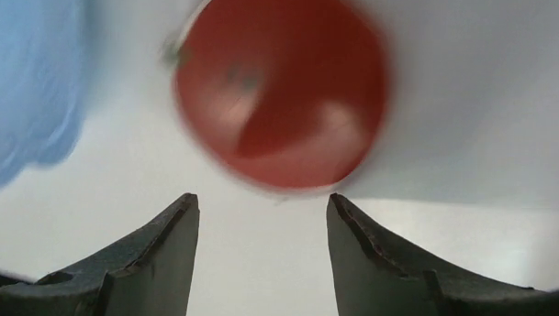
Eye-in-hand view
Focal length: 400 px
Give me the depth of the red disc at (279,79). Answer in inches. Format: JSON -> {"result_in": 5.0}
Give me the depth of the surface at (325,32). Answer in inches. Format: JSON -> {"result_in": 4.6}
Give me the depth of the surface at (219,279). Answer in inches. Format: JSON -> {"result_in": 8.7}
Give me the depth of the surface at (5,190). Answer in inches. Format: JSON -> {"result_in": 9.8}
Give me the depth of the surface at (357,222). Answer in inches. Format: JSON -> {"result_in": 4.4}
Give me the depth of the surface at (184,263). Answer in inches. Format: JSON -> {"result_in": 4.8}
